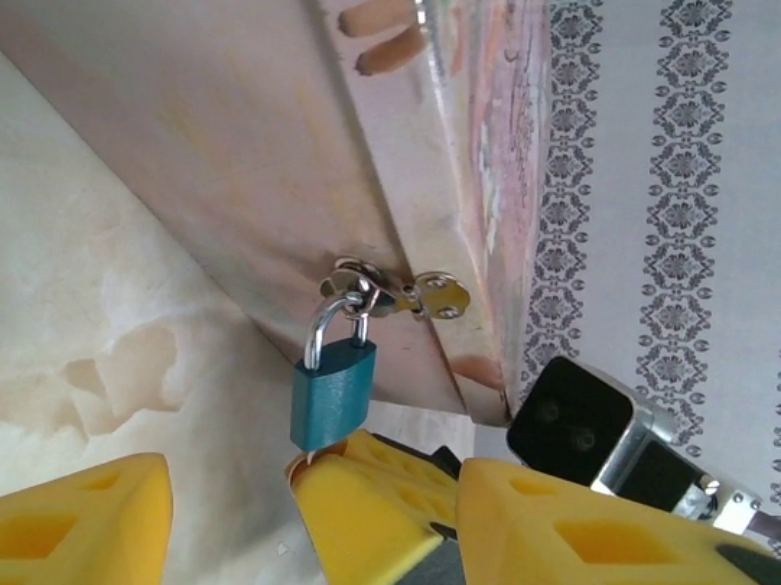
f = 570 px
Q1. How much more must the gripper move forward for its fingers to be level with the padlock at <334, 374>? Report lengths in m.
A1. 0.048

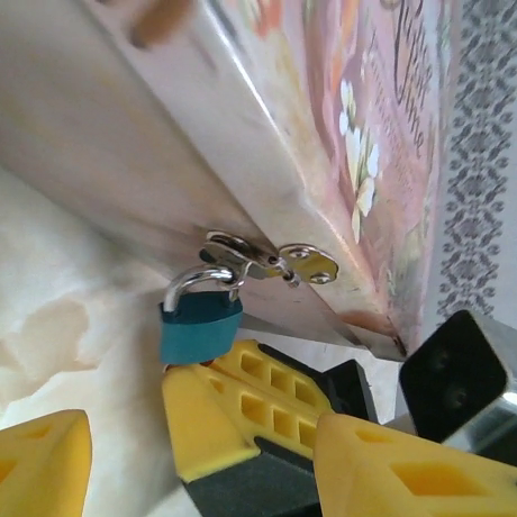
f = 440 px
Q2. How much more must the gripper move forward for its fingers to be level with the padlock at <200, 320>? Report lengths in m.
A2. 0.040

